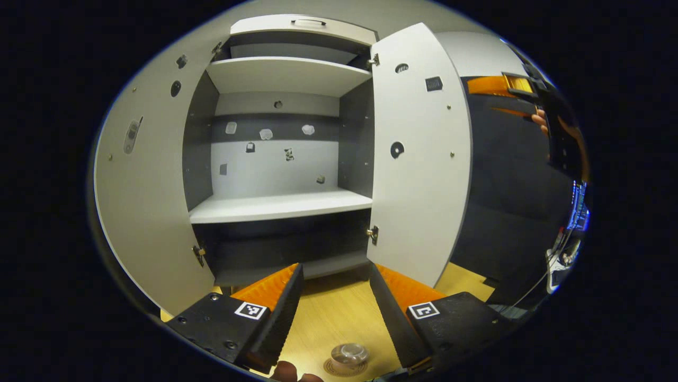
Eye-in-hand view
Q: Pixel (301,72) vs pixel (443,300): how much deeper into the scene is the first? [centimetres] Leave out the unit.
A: 30.7
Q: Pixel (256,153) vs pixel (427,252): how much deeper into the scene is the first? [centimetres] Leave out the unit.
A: 27.2
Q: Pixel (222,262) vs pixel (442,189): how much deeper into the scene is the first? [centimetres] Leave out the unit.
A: 11.7
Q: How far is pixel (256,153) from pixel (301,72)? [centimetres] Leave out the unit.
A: 33.7
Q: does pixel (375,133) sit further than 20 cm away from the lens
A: Yes
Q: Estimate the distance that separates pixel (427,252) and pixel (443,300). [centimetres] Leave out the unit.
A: 21.7
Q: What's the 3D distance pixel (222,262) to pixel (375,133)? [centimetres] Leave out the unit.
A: 57.0
